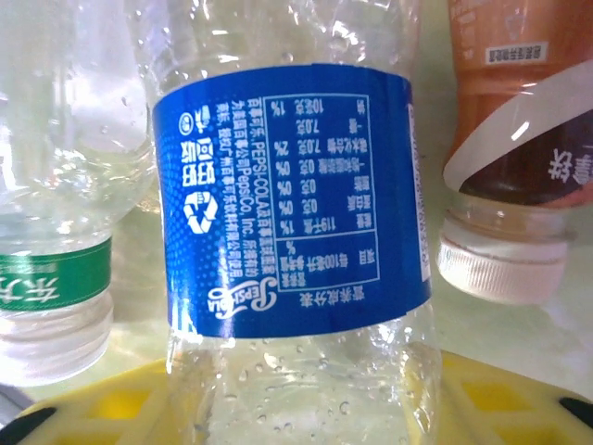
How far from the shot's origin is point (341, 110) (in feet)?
0.211

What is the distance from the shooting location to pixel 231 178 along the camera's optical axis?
64 mm

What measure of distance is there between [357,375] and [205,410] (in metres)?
0.029

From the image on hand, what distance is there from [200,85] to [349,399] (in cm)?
6.4

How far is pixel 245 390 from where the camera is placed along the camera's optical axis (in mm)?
65

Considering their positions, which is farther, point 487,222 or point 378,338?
point 487,222

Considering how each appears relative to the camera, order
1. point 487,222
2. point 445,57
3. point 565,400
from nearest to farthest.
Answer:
point 565,400 < point 487,222 < point 445,57

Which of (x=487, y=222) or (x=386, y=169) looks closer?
(x=386, y=169)

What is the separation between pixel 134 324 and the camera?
148mm

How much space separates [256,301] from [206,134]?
0.031m

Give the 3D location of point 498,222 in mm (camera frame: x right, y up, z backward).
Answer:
(50, 0, -90)

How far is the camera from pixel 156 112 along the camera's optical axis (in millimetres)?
75

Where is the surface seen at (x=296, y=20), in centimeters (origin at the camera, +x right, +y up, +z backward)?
(-0.1, 3.8, -6.7)

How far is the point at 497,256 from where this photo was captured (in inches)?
3.61

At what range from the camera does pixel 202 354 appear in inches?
2.66

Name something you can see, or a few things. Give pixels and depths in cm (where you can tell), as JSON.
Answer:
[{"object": "green-banded clear bottle", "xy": [56, 279]}, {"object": "blue wrap label", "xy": [292, 213], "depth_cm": 6.3}, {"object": "white cap", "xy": [502, 267], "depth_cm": 9.2}]

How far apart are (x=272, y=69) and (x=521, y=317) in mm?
116

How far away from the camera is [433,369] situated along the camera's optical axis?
0.242 feet
